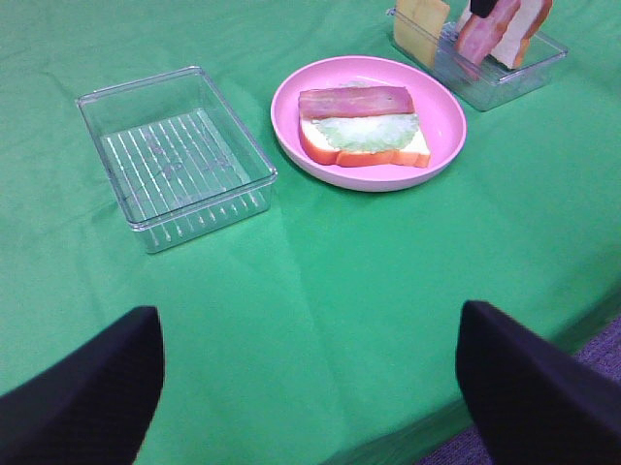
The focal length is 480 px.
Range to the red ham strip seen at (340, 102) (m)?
0.530 m
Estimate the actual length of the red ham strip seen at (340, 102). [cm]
12.7 cm
